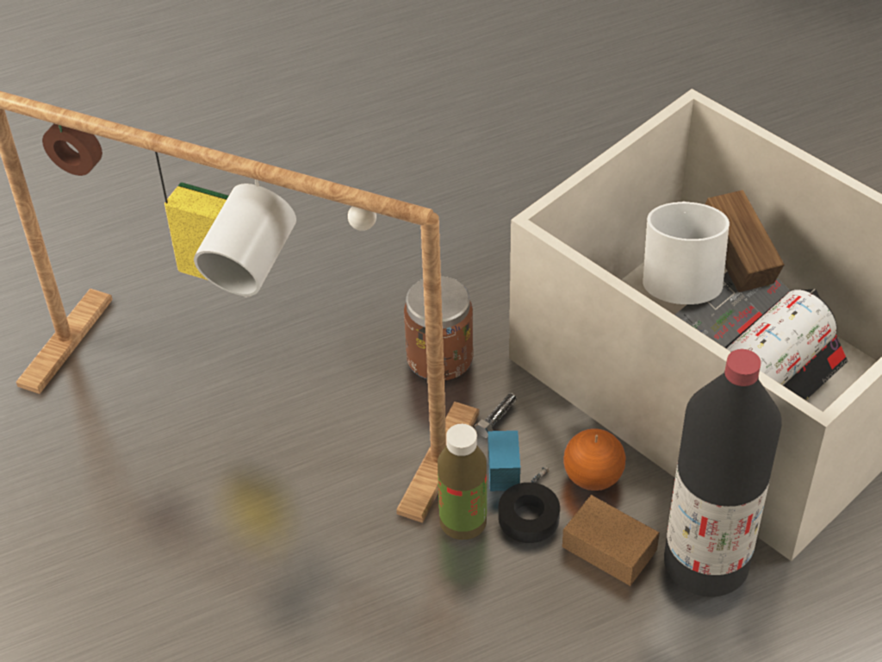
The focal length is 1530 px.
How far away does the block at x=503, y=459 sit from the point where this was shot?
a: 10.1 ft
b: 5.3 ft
b

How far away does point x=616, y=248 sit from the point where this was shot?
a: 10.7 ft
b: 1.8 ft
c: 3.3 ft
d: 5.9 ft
d

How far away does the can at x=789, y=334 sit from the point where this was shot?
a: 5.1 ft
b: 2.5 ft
a

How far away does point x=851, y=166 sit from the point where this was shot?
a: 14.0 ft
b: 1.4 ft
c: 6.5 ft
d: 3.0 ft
c

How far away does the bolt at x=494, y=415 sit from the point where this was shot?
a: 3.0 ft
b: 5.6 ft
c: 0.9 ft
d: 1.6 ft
b

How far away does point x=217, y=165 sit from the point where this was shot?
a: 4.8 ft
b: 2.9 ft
a

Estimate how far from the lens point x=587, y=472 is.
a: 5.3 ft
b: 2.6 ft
a

